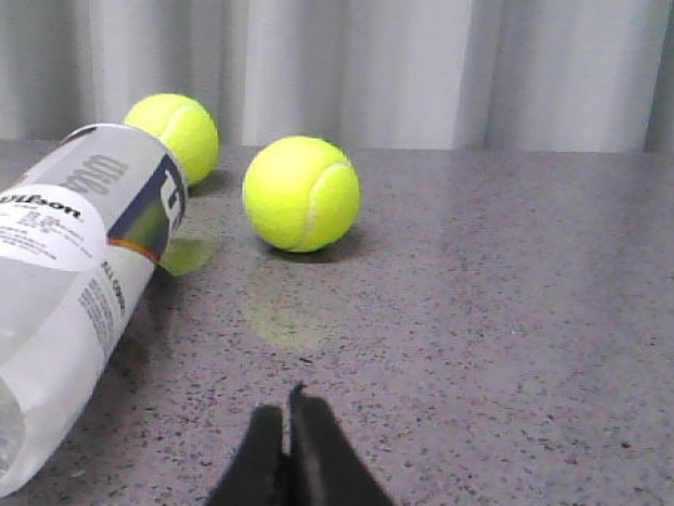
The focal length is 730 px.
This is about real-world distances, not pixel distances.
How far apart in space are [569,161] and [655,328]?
1.047 feet

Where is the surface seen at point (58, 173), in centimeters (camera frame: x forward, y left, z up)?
(29.9, 11.6, 3.3)

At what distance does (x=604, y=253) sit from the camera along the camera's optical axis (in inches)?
18.13

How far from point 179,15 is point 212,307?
352mm

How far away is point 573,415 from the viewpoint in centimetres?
29.6

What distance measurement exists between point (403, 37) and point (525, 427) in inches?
17.00

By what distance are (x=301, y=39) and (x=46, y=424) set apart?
0.47 meters

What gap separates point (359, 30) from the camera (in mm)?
638

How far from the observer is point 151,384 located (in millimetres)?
291

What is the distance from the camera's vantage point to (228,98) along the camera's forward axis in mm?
649

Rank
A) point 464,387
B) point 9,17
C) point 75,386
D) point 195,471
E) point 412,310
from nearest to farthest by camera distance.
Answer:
point 75,386
point 195,471
point 464,387
point 412,310
point 9,17

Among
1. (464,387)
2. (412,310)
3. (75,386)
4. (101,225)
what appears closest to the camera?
(75,386)

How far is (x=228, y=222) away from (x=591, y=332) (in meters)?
0.23

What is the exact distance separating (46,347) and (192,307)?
14.1 cm

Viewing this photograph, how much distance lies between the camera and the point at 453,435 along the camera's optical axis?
0.912 ft

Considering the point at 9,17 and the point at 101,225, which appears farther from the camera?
the point at 9,17

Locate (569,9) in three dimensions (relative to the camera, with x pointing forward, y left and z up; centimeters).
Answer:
(64.6, -19.6, 20.6)

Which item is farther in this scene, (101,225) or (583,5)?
(583,5)

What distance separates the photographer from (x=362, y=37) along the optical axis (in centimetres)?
64.0

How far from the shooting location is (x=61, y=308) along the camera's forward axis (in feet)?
0.75

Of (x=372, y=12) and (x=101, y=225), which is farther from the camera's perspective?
(x=372, y=12)

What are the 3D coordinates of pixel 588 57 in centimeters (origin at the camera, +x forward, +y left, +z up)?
(66.2, -21.7, 17.0)

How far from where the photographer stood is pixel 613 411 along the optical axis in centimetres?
30.2
